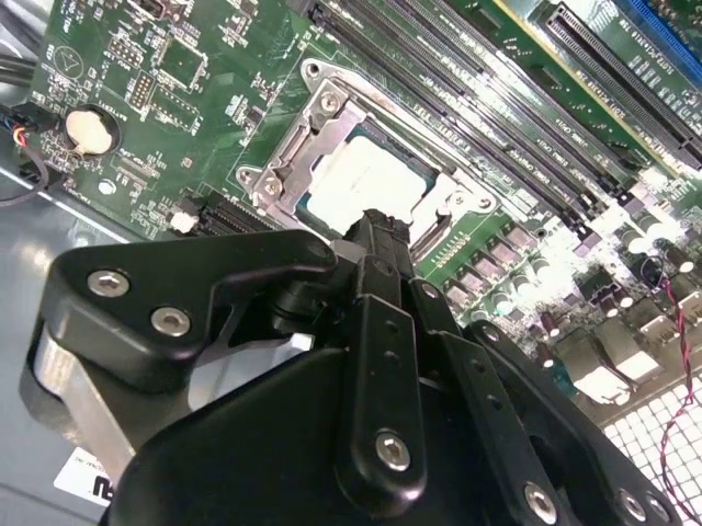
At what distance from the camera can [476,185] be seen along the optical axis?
0.192 metres

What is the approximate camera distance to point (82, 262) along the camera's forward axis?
7.1 centimetres

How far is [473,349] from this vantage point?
3.86 inches

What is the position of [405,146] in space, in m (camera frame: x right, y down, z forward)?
(0.024, -0.048, 0.182)

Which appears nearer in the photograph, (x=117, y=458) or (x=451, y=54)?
(x=117, y=458)

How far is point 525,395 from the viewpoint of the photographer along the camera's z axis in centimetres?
10.1

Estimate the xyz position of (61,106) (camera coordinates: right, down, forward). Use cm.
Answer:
(-12.6, -6.8, 18.9)

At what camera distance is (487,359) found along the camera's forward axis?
0.318ft

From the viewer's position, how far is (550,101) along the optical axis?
0.556ft

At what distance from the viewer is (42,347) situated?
0.230 ft

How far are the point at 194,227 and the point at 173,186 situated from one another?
0.022m

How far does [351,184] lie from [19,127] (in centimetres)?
13.9

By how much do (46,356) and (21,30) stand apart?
0.627 ft

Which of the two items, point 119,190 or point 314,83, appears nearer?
point 314,83

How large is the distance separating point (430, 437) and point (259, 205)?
0.150 meters

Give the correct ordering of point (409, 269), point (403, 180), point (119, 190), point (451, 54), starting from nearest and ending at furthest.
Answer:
1. point (409, 269)
2. point (451, 54)
3. point (403, 180)
4. point (119, 190)

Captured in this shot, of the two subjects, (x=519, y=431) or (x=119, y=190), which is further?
(x=119, y=190)

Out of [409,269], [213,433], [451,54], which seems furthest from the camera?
[451,54]

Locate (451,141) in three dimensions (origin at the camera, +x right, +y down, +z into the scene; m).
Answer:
(0.043, -0.050, 0.183)

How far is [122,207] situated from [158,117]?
0.053 meters

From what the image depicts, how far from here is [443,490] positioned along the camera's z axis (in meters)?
0.067

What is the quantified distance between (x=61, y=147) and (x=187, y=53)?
79 millimetres

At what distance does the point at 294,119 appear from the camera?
182 mm
